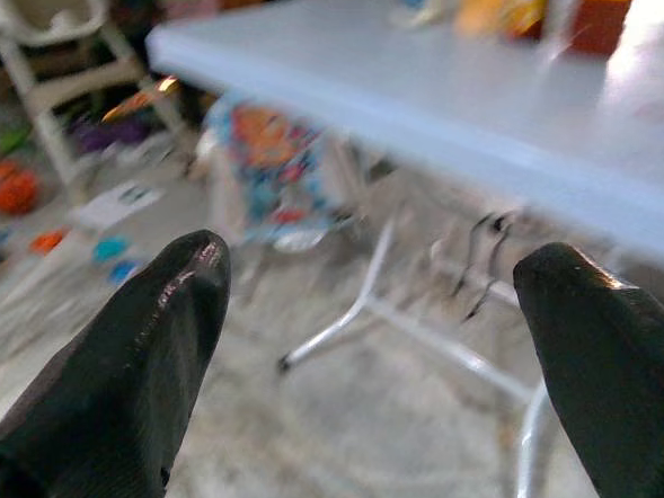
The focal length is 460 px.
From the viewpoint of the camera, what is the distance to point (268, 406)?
0.974 meters

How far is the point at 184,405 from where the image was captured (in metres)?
0.080

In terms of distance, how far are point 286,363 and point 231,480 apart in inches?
10.17

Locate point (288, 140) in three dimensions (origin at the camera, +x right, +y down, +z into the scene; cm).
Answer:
(-10.8, -26.5, 110.7)

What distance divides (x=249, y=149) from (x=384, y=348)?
0.569m

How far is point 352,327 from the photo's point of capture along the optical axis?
1109 millimetres

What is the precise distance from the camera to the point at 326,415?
94.4 centimetres

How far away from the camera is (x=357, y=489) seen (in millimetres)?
839

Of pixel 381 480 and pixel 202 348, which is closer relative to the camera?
pixel 202 348

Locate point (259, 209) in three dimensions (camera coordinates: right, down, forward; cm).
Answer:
(-18.0, -10.0, 113.6)

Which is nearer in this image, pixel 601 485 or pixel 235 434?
pixel 601 485

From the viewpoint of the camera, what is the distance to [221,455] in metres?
0.906

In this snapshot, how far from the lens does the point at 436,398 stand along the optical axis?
0.945 m

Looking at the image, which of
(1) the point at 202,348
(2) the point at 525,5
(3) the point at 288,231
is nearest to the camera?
(1) the point at 202,348

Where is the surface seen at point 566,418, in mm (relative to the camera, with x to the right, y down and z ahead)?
(44, 32, 87)

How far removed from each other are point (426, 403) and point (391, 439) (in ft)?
0.342

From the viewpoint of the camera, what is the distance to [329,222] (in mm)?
1144

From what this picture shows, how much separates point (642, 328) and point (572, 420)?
0.088 ft

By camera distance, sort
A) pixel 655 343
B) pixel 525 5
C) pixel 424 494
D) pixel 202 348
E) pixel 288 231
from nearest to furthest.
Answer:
1. pixel 655 343
2. pixel 202 348
3. pixel 525 5
4. pixel 424 494
5. pixel 288 231

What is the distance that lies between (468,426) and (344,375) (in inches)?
10.71

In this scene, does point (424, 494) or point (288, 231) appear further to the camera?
point (288, 231)

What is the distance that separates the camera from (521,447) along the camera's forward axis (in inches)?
32.83

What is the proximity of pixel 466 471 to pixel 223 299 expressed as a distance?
2.909ft
